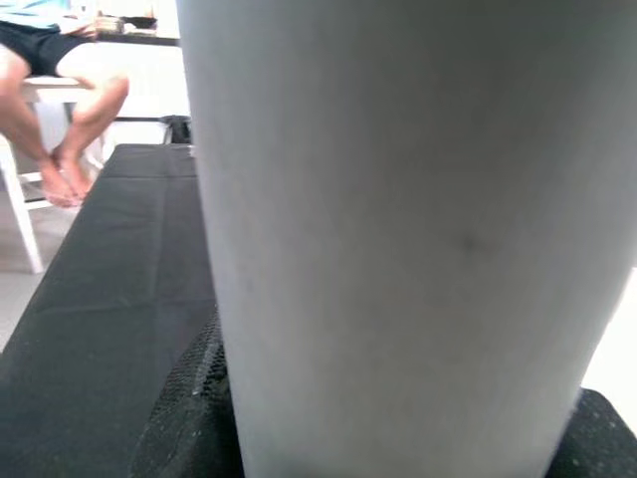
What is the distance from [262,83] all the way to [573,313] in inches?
2.06

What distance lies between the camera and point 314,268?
5.5cm

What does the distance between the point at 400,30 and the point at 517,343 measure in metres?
0.043

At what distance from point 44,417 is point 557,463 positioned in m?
0.297

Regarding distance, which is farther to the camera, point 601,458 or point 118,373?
point 118,373

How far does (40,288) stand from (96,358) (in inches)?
4.63

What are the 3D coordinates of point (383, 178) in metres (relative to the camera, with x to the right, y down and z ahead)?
(0.008, -0.007, 0.049)

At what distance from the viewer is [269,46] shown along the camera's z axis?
0.159 ft

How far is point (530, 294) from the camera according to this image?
0.053 m

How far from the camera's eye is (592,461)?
0.062m

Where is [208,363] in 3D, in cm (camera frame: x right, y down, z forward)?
(-1.8, 2.1, 6.6)

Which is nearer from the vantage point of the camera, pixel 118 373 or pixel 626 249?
pixel 626 249

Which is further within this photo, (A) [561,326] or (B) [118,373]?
(B) [118,373]

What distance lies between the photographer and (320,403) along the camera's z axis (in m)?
0.062

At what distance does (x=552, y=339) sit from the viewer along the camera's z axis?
2.23 inches

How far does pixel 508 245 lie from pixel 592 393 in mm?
38

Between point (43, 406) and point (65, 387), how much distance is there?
1.7 centimetres

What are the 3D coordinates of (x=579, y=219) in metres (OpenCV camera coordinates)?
(0.033, -0.002, 0.051)

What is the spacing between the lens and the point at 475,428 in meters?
0.062

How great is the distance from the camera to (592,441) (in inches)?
2.52

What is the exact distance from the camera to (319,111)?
0.160 feet
